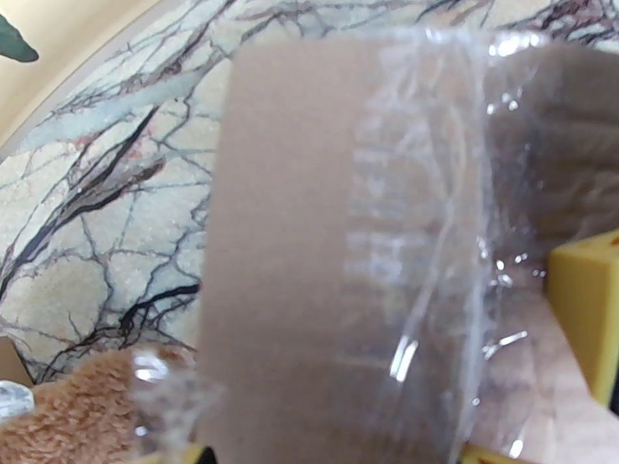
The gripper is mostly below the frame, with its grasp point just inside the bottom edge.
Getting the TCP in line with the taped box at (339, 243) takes 0.9 cm to the right and 3.8 cm up.
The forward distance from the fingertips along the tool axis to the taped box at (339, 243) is 2.8 cm.
